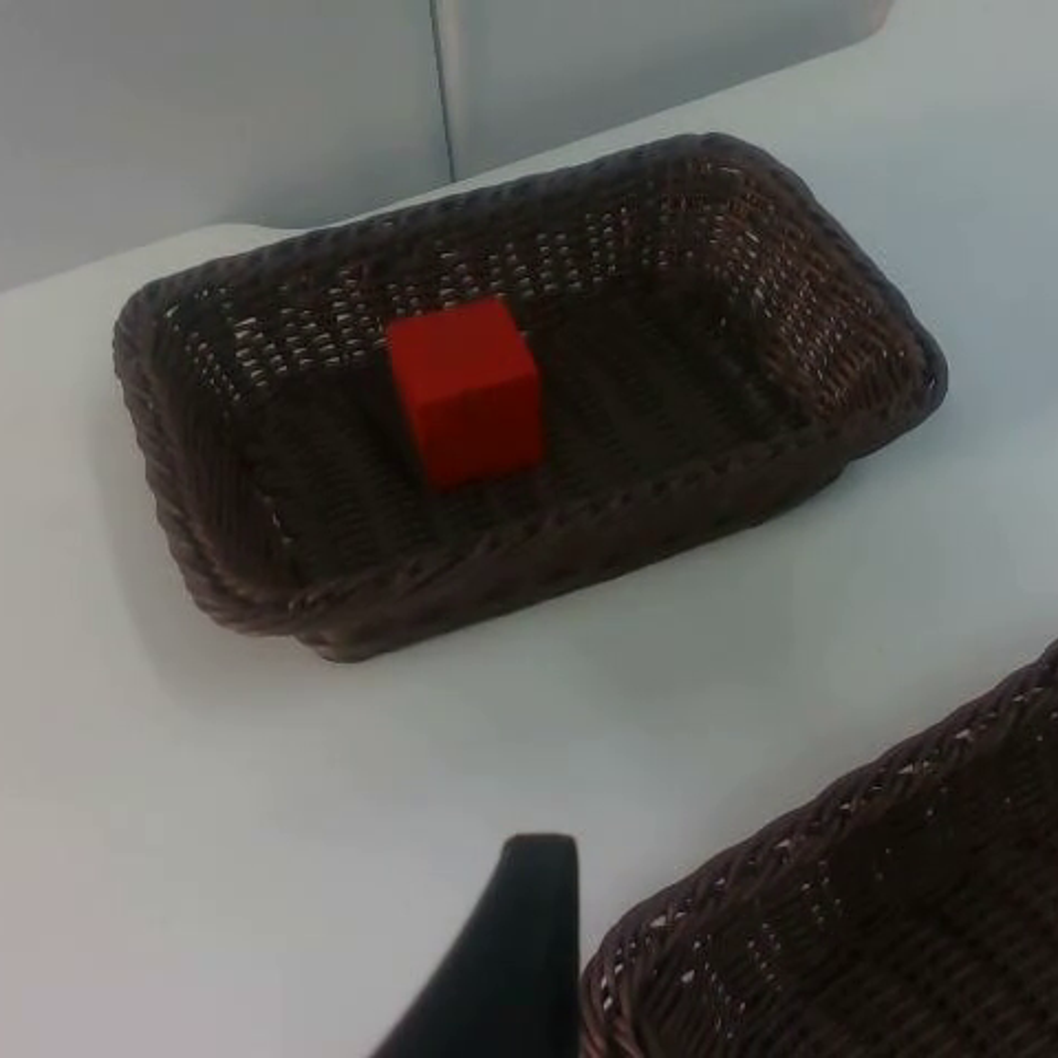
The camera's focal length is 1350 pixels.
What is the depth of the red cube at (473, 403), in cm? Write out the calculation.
Actual size ~ 6.7 cm
Edge pixels: (448, 310), (492, 474)
Size in the image = sqrt((492 - 448)**2 + (474 - 310)**2) = 170 px
Distance from the camera = focal length * actual size / size in the image = 1350 * 6.7 / 170 = 53.2 cm
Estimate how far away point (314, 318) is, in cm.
57.1
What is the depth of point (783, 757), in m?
0.486
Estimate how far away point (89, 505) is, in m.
0.567
